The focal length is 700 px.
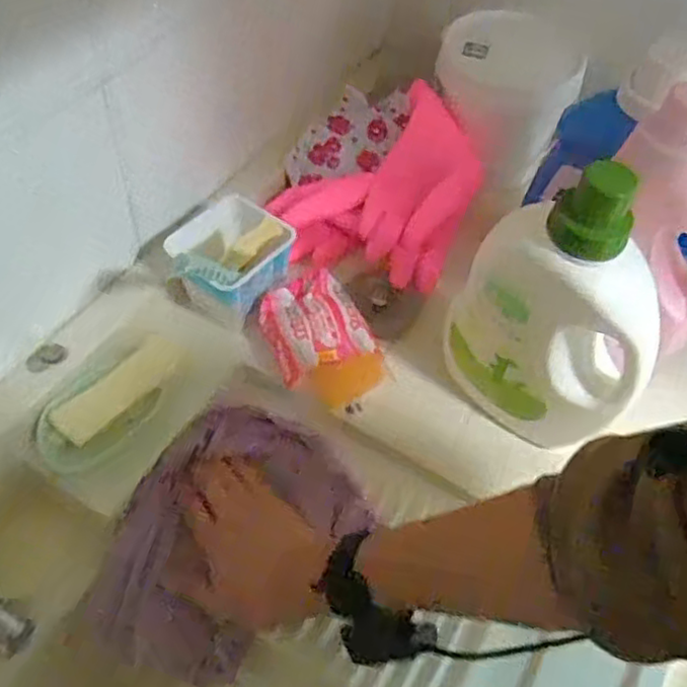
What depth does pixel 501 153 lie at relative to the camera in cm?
79.0

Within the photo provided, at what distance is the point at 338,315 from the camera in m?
0.69

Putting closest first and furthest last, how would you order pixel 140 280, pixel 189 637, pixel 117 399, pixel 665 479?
pixel 665 479 → pixel 189 637 → pixel 117 399 → pixel 140 280

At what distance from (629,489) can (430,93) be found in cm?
55.9

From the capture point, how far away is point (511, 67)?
78.5 centimetres

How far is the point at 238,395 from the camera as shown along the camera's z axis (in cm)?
67.7

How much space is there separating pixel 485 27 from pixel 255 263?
39.3 cm

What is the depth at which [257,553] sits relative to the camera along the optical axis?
59.5cm

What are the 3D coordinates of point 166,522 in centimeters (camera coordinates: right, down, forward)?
(-15.0, 15.0, 60.4)

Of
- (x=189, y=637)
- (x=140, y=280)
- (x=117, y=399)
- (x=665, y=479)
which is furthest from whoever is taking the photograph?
(x=140, y=280)

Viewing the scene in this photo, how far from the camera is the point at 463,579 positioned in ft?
1.53

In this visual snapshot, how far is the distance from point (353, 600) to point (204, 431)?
0.708ft

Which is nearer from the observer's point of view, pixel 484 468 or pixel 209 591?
pixel 209 591

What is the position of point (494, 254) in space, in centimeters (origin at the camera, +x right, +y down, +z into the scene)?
(12.3, -7.2, 56.5)

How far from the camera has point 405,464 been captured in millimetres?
653

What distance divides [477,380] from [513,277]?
119 millimetres

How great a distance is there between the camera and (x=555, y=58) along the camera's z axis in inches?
31.32

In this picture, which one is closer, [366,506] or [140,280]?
[366,506]

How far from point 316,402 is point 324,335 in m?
0.07

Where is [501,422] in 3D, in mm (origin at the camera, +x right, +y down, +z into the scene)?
(149, 74, 669)

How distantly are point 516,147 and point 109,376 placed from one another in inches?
19.91

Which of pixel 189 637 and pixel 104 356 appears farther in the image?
pixel 104 356

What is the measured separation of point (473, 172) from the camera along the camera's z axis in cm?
78.8
